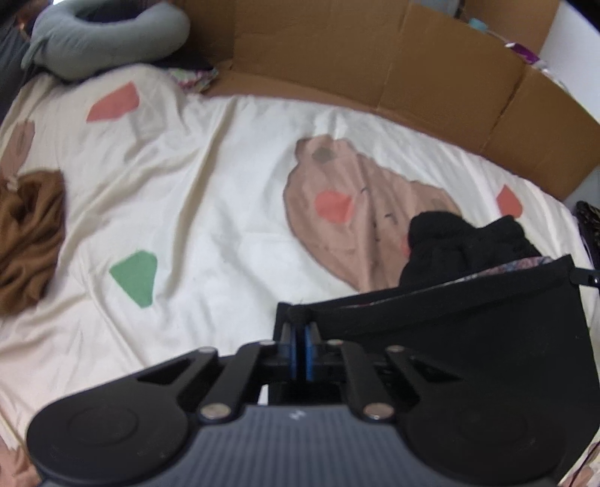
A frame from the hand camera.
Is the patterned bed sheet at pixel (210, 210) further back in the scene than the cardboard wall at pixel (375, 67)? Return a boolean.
false

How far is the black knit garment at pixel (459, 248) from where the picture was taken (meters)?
around 0.197 meters

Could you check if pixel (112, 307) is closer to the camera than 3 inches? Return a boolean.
false

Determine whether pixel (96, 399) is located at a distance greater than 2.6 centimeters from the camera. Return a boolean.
true

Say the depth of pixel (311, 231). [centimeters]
around 22.9 centimeters

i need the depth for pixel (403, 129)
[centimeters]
around 35.2 centimeters

